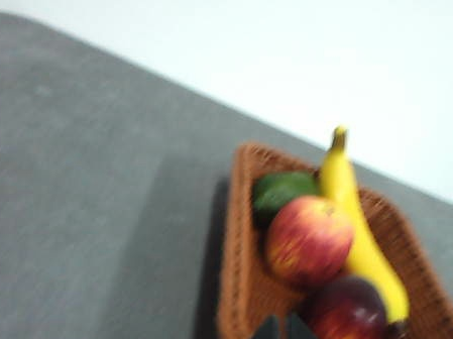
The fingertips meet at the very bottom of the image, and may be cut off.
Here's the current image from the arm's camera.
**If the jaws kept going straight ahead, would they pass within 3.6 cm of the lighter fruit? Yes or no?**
No.

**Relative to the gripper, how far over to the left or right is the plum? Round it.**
Right: 4 cm.

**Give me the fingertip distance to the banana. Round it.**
30 cm.

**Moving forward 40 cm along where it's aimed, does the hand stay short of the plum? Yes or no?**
No.

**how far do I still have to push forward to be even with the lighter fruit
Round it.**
22 cm.

